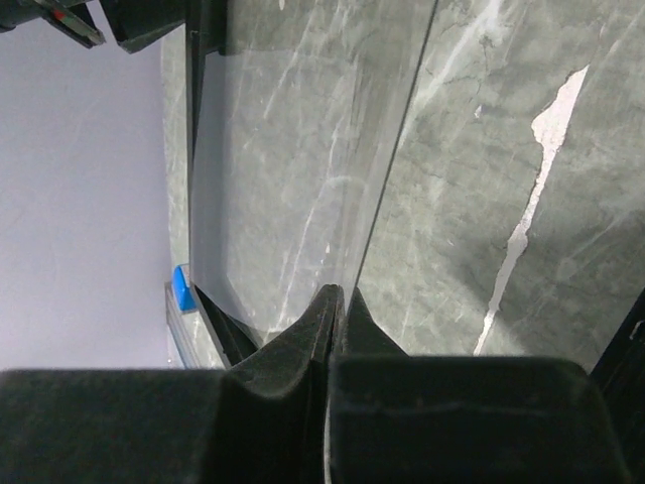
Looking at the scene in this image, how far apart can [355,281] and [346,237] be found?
2.2 centimetres

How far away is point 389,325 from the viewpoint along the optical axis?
191 millimetres

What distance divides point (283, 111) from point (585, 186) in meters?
0.181

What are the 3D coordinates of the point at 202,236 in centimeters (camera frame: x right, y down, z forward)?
(-11.0, -0.5, 41.2)

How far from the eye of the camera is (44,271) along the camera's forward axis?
604 mm

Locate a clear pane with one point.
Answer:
[277,171]

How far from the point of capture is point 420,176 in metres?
0.159

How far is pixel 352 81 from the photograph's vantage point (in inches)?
7.43

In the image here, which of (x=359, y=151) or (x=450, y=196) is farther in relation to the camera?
(x=359, y=151)

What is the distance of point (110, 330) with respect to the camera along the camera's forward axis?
2.288ft

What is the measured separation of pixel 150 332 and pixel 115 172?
0.284 m

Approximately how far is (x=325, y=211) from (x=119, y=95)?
0.420 meters

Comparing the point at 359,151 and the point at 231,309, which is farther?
the point at 231,309

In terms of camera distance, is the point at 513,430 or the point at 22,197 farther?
the point at 22,197

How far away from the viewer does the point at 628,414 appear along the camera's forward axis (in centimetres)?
9.0

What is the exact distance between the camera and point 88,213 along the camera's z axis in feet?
1.934

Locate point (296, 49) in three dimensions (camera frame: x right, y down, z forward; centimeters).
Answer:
(-1.3, -10.0, 22.8)

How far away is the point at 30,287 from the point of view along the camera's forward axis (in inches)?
23.89
